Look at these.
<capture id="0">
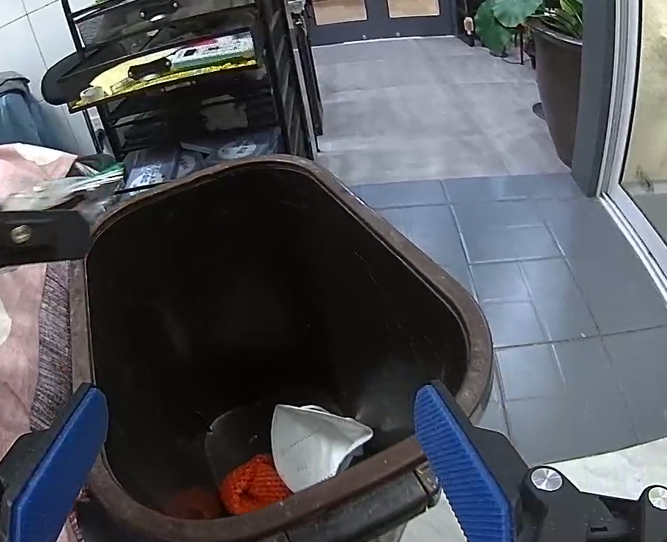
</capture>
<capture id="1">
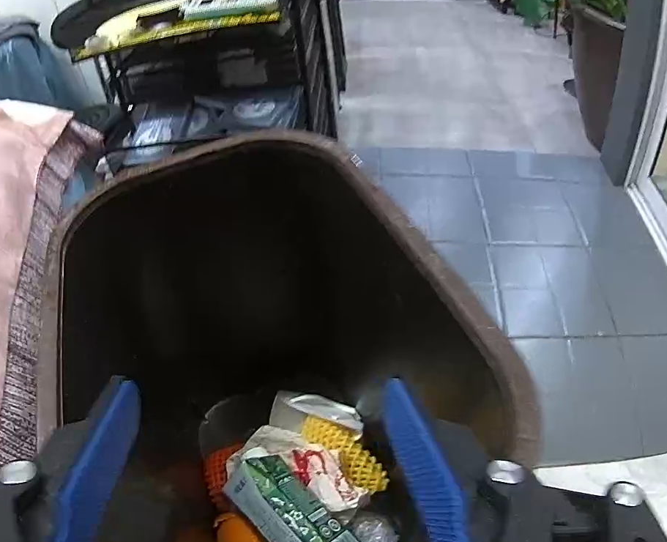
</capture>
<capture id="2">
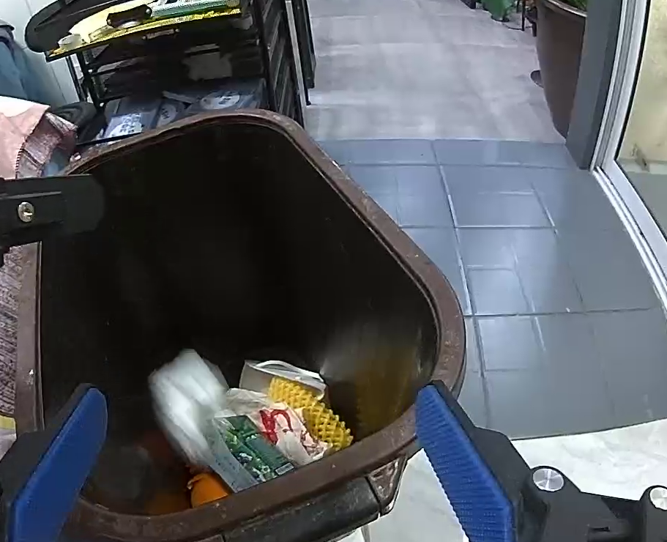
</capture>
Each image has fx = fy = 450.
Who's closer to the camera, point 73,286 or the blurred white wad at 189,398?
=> Point 73,286
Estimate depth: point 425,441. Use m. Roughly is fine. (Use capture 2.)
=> About 0.11 m
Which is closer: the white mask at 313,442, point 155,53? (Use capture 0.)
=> The white mask at 313,442
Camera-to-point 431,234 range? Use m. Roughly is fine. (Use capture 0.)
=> About 1.33 m
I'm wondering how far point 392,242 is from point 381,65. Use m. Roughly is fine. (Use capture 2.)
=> About 2.42 m
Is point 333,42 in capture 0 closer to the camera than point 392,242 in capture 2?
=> No
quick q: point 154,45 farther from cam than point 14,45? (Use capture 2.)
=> No
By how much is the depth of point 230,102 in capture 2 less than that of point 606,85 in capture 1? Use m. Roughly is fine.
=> 0.67 m
